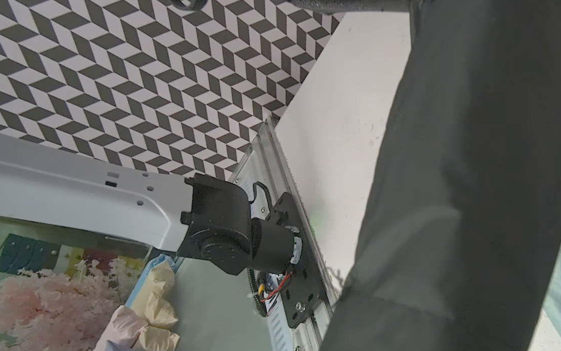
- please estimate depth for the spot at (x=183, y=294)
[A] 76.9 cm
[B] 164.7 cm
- [A]
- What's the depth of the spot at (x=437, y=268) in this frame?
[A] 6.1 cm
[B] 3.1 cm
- [A]
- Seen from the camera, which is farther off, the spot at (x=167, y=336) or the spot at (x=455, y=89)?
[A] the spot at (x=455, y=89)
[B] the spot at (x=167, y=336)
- [B]
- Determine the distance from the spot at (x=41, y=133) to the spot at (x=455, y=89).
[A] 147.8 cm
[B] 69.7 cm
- [B]
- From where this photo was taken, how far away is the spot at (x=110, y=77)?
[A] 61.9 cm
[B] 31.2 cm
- [A]
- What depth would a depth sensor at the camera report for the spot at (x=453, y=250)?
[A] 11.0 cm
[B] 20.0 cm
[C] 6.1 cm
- [C]
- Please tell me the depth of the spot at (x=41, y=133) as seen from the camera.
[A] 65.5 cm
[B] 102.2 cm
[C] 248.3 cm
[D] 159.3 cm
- [A]
